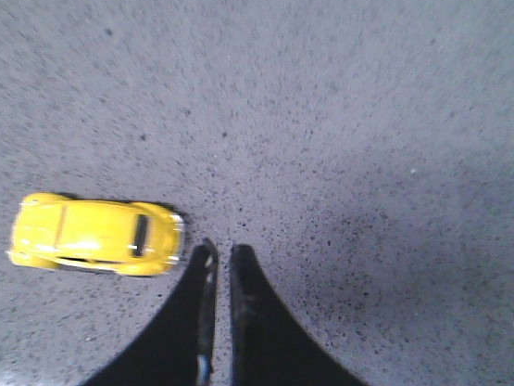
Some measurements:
From one end to the other, the car is roughly 10.8 cm.
